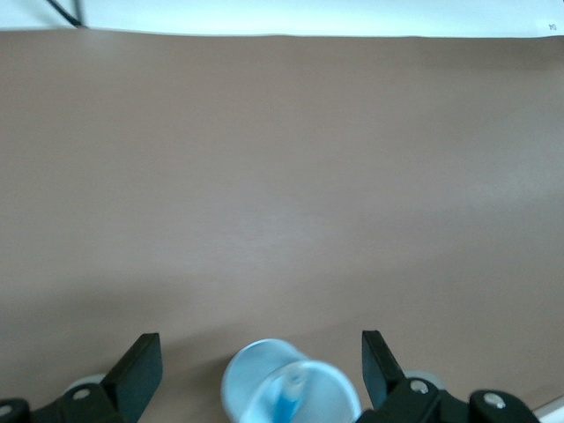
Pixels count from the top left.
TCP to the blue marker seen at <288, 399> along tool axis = 7 cm
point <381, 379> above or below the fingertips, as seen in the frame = below
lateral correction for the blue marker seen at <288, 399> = right
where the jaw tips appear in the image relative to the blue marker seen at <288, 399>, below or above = above
